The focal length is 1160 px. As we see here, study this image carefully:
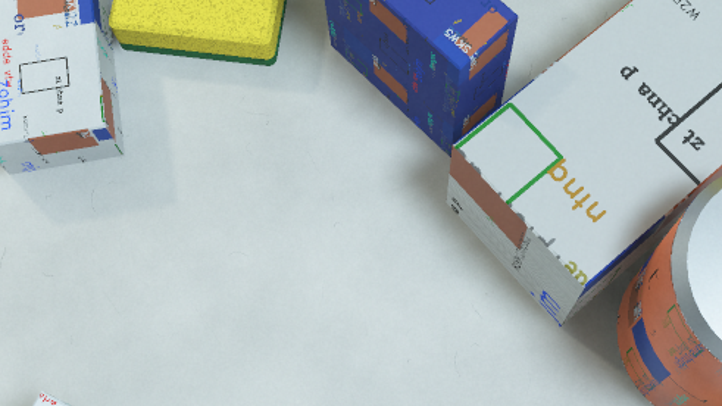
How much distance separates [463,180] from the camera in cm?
43.7

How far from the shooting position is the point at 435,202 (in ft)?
1.591

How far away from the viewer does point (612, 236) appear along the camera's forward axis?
40.4 centimetres

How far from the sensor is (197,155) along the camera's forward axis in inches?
19.50

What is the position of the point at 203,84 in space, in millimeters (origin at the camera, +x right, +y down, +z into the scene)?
(-68, -51, 505)

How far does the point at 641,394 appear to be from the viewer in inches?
18.01

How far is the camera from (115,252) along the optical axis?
0.484 meters

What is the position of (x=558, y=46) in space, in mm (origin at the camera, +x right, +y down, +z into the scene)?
(87, -69, 504)

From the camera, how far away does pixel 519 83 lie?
500 mm

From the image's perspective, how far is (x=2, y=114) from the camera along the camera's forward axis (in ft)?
1.533

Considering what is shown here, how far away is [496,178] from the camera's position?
1.353ft
